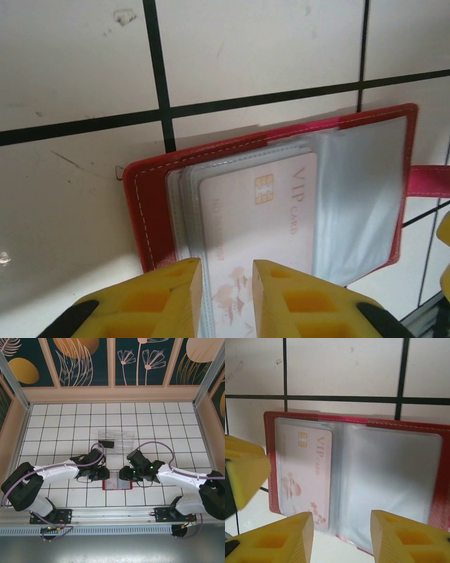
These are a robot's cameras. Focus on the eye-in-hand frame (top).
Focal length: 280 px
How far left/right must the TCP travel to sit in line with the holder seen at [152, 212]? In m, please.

About 0.026 m to the left, I think.

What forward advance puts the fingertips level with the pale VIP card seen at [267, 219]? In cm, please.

About 1.8 cm along the axis.

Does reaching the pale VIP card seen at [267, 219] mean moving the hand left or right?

Right, judging by the image.

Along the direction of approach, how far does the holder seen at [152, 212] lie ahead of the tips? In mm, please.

Approx. 9 mm.

